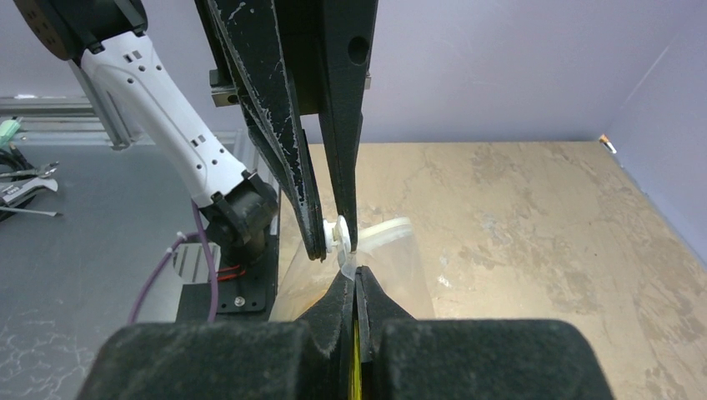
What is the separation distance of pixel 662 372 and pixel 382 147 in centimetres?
56.8

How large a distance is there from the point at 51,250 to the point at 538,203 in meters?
0.806

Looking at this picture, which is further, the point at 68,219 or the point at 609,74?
the point at 609,74

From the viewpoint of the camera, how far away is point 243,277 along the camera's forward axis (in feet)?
1.695

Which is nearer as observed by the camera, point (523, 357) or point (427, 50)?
point (523, 357)

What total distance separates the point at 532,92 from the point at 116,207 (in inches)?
31.71

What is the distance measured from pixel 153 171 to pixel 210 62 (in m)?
0.220

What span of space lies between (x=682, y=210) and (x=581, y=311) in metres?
0.340

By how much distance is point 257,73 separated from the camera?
123 millimetres

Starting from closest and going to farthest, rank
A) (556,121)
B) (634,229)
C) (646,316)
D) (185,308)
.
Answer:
(185,308)
(646,316)
(634,229)
(556,121)

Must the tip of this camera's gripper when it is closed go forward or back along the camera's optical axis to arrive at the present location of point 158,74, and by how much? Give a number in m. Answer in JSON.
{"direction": "forward", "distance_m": 0.241}

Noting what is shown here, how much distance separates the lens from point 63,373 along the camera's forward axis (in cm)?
42.6

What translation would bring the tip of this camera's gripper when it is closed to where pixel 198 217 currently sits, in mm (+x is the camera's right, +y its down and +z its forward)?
(-207, -10, 315)

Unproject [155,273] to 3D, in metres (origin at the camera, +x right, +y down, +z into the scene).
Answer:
(-0.293, 0.098, 0.514)

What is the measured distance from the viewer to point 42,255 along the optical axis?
52.2 cm

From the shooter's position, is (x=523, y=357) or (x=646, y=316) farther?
(x=646, y=316)

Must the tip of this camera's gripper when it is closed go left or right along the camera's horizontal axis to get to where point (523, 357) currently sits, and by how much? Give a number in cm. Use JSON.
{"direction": "right", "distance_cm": 1.6}

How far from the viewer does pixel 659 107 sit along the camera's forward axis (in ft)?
2.325

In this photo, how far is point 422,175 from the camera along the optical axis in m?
0.701

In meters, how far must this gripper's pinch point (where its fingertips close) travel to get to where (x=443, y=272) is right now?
0.443

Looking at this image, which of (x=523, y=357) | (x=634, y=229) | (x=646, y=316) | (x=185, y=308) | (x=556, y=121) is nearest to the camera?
(x=523, y=357)

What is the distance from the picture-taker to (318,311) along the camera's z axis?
0.294 ft

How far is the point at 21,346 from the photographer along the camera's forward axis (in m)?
0.442

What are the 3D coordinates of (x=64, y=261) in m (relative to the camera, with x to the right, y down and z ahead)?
(-0.430, 0.082, 0.520)

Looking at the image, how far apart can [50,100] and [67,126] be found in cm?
6.1

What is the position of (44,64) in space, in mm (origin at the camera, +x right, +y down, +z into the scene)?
(-579, -257, 656)

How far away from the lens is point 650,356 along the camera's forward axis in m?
0.499
